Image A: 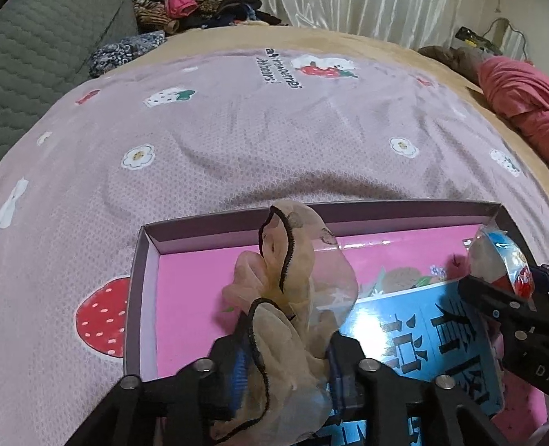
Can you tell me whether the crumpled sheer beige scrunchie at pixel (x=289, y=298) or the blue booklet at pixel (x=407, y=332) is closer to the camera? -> The crumpled sheer beige scrunchie
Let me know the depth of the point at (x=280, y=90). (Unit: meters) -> 0.315 m
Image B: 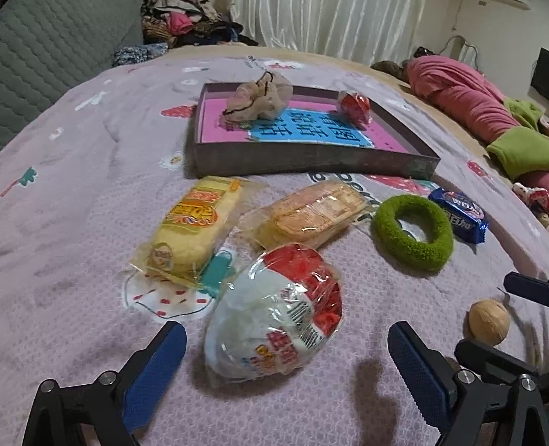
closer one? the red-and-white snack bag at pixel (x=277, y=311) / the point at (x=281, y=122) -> The red-and-white snack bag at pixel (x=277, y=311)
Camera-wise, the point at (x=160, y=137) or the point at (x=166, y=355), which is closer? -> The point at (x=166, y=355)
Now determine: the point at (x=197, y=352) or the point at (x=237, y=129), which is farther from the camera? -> The point at (x=237, y=129)
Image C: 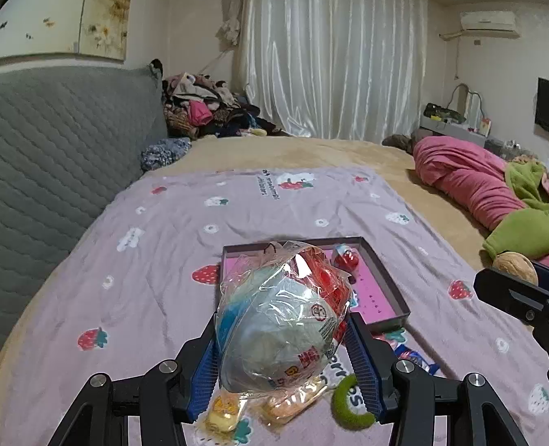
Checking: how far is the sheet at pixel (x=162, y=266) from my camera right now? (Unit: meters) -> 0.488 m
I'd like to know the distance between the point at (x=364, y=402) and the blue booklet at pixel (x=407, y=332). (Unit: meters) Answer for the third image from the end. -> 0.092 m
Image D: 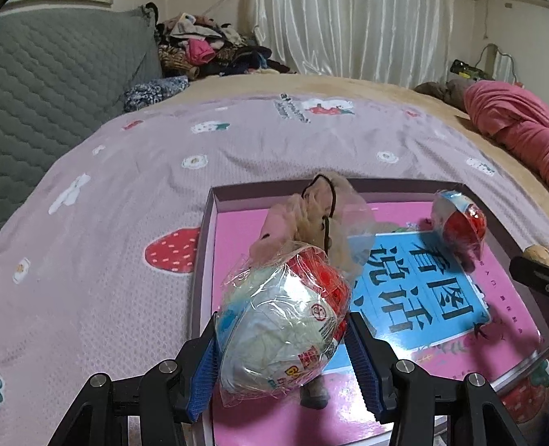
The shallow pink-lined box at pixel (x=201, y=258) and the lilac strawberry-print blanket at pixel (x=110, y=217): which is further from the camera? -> The lilac strawberry-print blanket
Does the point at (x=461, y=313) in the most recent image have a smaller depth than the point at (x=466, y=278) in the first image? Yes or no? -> No
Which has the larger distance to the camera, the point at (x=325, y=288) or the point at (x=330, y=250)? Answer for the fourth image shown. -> The point at (x=330, y=250)
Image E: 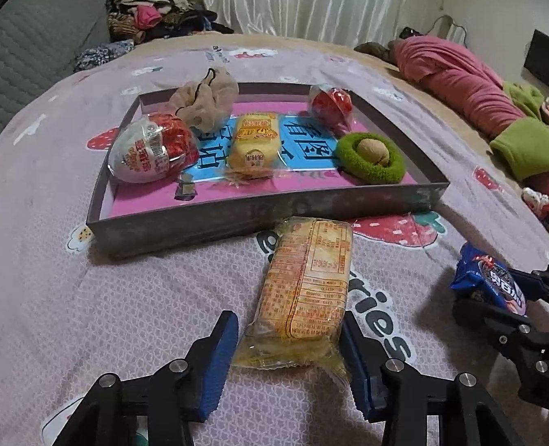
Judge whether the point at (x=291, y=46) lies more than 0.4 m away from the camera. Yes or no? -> Yes
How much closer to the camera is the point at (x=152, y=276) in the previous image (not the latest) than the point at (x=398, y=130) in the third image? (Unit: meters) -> 2.565 m
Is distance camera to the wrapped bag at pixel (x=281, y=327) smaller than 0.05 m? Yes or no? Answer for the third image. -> No
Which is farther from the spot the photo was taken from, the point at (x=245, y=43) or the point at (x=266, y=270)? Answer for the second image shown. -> The point at (x=245, y=43)
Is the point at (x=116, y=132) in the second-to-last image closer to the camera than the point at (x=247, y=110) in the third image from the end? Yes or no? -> Yes
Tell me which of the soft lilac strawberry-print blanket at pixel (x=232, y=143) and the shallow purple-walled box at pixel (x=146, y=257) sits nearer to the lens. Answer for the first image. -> The shallow purple-walled box
